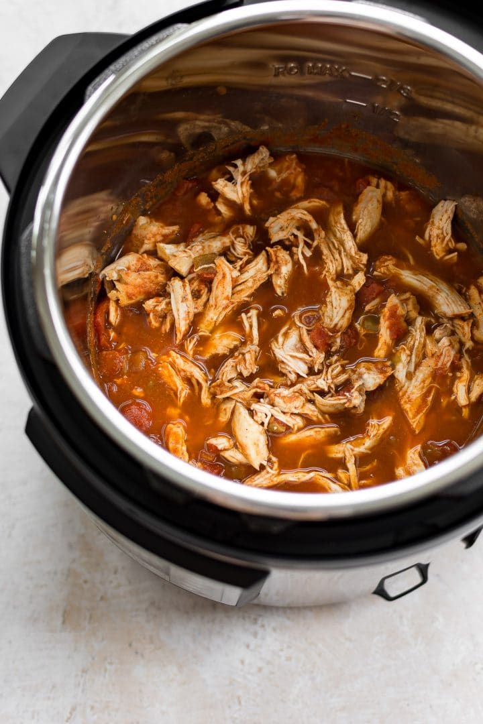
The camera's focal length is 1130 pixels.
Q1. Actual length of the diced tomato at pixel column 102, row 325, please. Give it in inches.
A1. 1.0

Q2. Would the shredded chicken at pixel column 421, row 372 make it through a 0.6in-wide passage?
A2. Nope.

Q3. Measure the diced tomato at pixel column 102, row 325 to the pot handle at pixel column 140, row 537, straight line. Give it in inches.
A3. 5.6

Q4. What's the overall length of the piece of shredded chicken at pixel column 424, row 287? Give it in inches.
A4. 2.2

